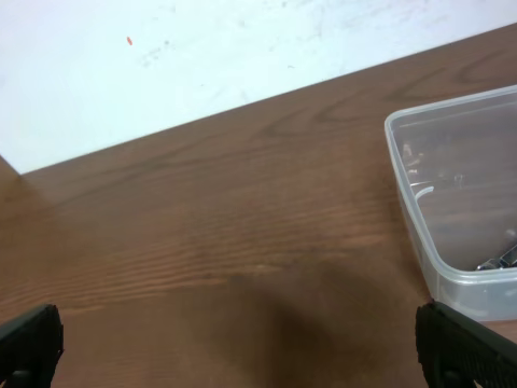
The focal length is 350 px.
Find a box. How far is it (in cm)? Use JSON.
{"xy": [471, 143], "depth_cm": 36.5}
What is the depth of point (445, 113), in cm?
33.5
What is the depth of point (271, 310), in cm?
35.1
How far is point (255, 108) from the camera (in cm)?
61.9
